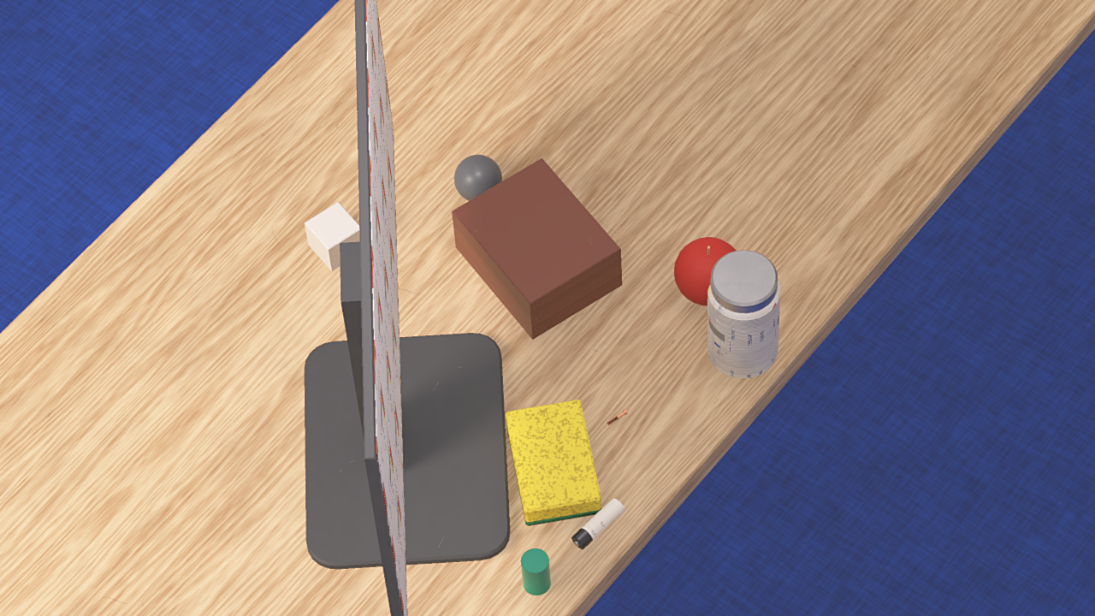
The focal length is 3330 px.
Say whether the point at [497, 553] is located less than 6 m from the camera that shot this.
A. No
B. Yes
B
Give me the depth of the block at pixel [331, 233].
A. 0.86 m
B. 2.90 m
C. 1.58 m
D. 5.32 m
B
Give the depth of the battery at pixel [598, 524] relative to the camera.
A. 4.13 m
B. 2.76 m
B
